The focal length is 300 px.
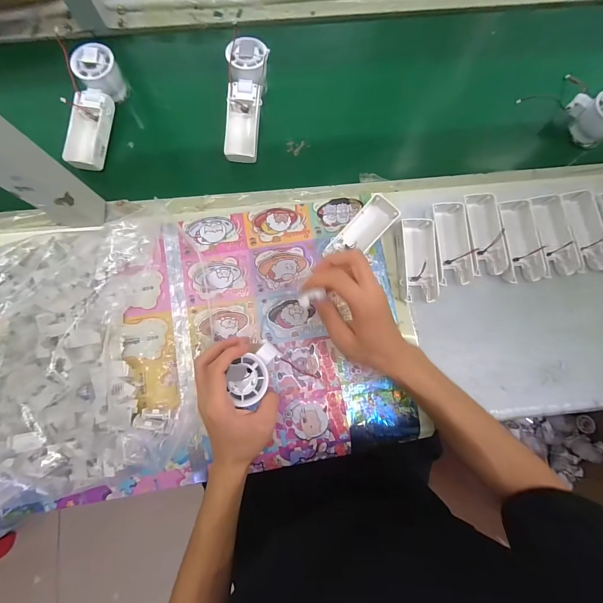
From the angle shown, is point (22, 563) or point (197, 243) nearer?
point (197, 243)

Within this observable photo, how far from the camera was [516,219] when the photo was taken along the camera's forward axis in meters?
0.42

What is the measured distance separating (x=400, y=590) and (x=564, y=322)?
1.414 feet

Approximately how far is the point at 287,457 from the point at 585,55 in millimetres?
1532

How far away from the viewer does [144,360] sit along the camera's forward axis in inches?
14.64

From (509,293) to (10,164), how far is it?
575 millimetres

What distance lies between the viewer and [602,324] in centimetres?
40.5

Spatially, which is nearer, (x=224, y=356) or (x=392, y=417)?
(x=224, y=356)

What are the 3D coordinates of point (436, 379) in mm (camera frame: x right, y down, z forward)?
(145, 84, 328)

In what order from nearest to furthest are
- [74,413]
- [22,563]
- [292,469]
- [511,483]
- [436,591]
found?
[511,483]
[74,413]
[436,591]
[292,469]
[22,563]

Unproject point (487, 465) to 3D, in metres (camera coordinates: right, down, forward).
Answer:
(0.193, 0.172, 0.319)

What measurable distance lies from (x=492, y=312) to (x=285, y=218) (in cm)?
30.5

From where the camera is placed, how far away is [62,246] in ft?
1.15

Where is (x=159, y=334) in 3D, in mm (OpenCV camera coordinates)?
(-184, 42, 380)

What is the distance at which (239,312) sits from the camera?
39.0cm

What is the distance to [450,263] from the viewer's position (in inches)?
16.10

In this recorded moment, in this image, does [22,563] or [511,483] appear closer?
[511,483]

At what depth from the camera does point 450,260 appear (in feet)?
1.33

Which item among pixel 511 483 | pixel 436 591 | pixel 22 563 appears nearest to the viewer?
pixel 511 483

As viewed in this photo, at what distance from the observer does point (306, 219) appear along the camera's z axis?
41.3 centimetres

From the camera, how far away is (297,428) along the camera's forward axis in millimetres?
375

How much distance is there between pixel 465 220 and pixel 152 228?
411 millimetres

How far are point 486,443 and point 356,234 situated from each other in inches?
11.03
